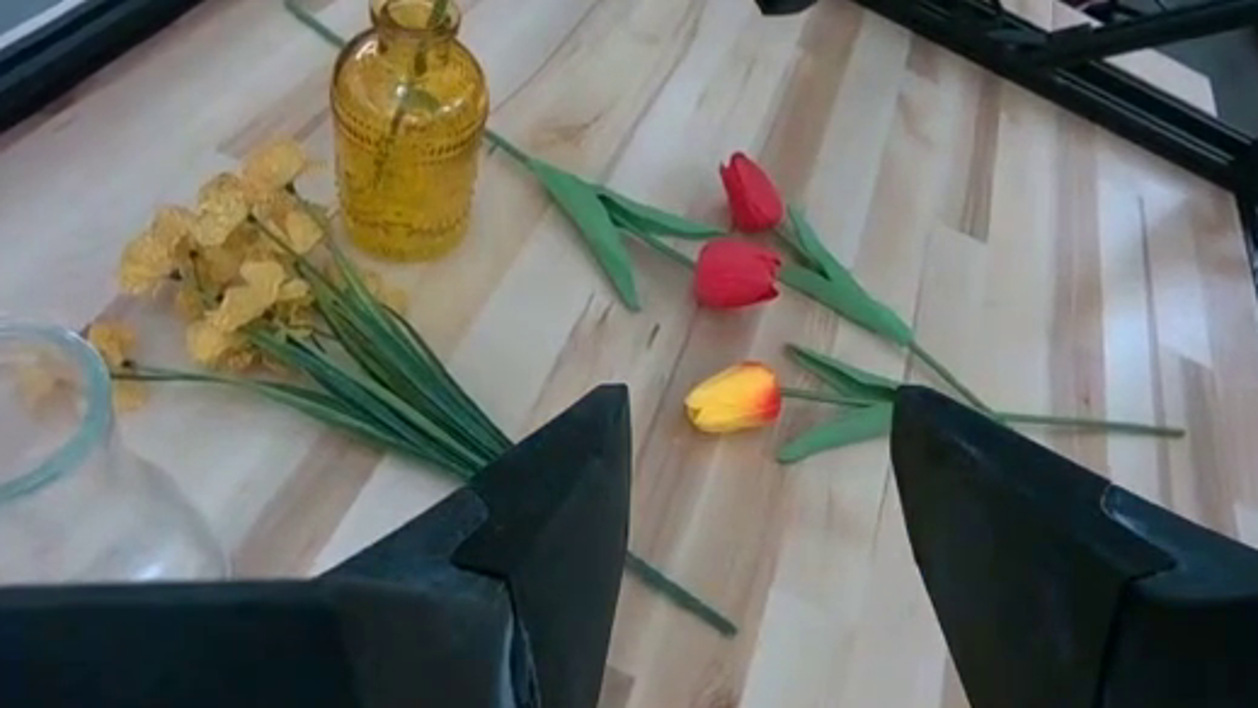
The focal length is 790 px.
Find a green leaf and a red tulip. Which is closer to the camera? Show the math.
Green leaf: pixel (859, 425), depth ≈ 40.8 cm
Red tulip: pixel (757, 204), depth ≈ 45.0 cm
Comparison: 40.8 < 45.0
Closer: green leaf
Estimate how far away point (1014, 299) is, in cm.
51.2
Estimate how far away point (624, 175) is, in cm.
46.7
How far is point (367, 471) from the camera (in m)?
0.322
